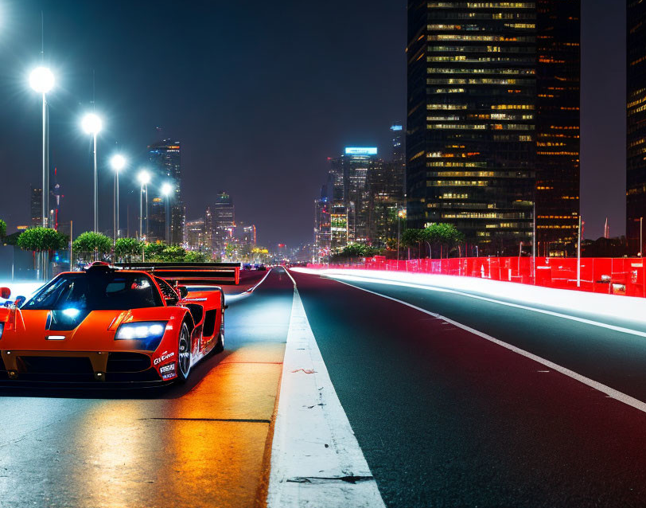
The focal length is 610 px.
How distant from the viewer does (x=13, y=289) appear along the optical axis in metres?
22.7

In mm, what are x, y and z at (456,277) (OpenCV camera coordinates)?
(7417, 1309, 34218)

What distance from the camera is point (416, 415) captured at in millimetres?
5749

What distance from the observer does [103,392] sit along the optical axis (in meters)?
6.98

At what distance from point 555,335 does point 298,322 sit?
5424mm

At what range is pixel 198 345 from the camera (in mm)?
7971

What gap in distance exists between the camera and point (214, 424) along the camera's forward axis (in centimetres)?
542

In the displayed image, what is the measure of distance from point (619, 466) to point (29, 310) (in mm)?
5723

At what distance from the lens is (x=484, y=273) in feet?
115

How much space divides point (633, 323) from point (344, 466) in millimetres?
13141

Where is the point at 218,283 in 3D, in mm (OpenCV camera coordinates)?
(-6325, 1759, 37050)

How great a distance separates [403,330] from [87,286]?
22.9ft

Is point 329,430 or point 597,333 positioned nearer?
point 329,430

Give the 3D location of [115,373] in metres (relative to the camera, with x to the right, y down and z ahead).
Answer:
(-2.06, 1.18, 6.07)

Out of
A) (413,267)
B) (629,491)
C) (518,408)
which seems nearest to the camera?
(629,491)

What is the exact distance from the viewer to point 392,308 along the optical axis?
64.4 feet

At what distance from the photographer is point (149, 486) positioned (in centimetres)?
383

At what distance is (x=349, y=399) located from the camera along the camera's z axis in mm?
6471

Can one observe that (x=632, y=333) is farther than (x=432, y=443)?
Yes

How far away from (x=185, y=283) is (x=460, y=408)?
27423 millimetres

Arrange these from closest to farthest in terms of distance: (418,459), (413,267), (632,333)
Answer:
(418,459)
(632,333)
(413,267)

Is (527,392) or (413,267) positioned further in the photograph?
(413,267)

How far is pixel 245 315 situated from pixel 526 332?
752cm
